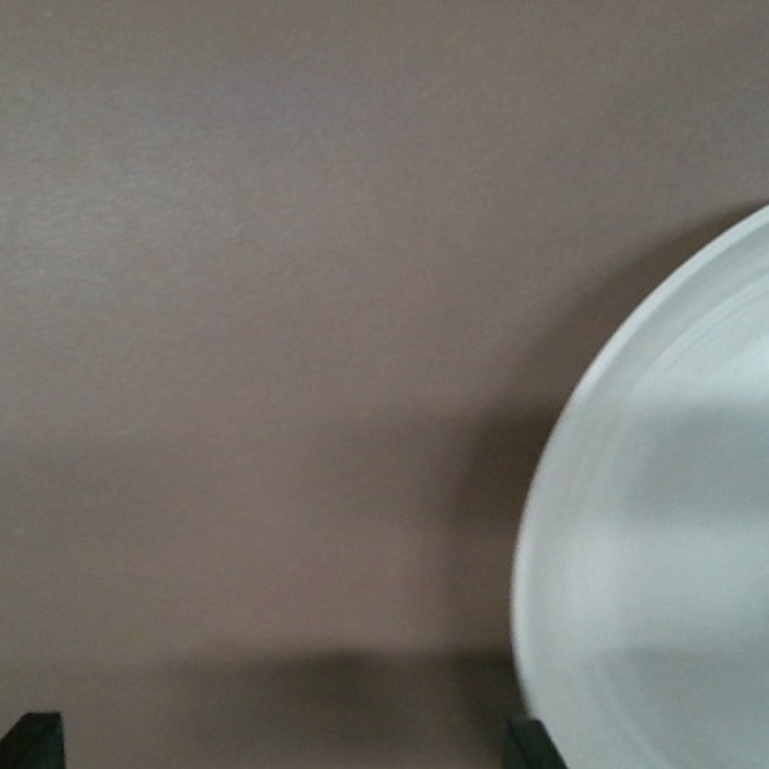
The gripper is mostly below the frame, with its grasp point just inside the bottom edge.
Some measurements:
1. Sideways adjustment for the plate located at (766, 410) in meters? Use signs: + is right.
0.118
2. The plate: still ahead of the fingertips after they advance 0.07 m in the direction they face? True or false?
false
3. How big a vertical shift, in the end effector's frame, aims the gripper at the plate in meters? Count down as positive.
-0.070
